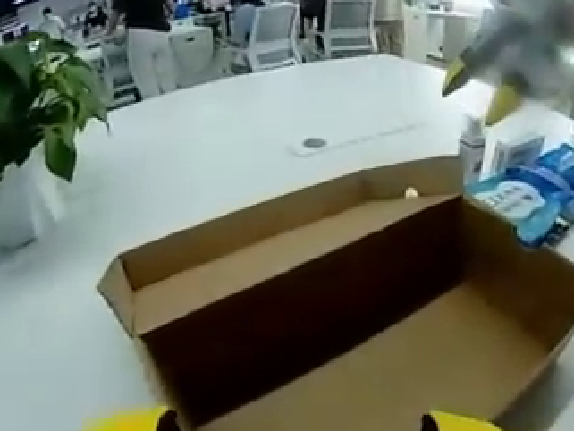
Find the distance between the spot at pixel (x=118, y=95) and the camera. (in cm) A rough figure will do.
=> The camera sees the spot at pixel (x=118, y=95) at a depth of 271 cm.
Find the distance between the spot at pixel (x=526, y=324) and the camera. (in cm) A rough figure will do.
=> The camera sees the spot at pixel (x=526, y=324) at a depth of 28 cm.
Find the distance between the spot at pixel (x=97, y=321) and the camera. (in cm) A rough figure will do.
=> The camera sees the spot at pixel (x=97, y=321) at a depth of 34 cm.
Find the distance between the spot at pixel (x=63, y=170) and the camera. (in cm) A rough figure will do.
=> The camera sees the spot at pixel (x=63, y=170) at a depth of 39 cm.
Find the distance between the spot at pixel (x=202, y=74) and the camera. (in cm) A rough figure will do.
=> The camera sees the spot at pixel (x=202, y=74) at a depth of 285 cm.
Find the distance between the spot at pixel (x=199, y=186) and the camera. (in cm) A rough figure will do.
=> The camera sees the spot at pixel (x=199, y=186) at a depth of 54 cm.
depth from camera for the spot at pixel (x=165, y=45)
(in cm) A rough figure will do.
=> The range from the camera to the spot at pixel (x=165, y=45) is 246 cm.
